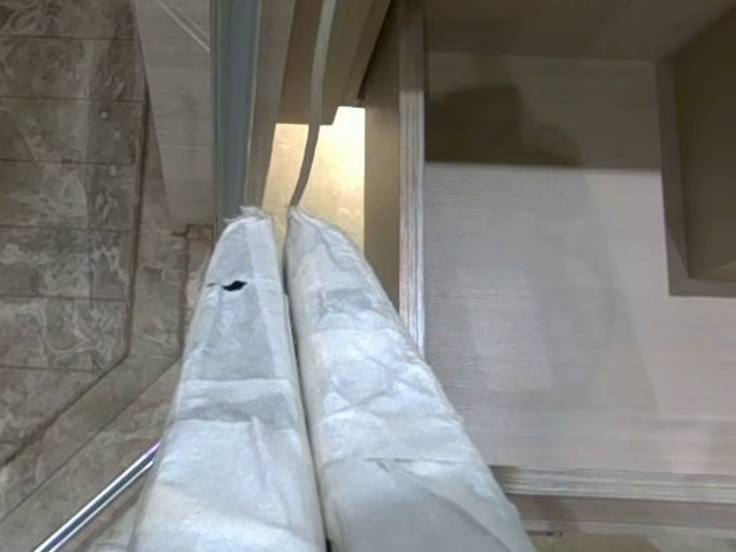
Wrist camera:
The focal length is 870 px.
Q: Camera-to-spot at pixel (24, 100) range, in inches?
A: I'd estimate 36.9 inches.
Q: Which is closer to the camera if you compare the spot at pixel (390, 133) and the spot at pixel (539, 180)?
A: The spot at pixel (390, 133) is nearer.
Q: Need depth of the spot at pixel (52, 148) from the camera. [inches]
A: I'd say 36.6 inches.
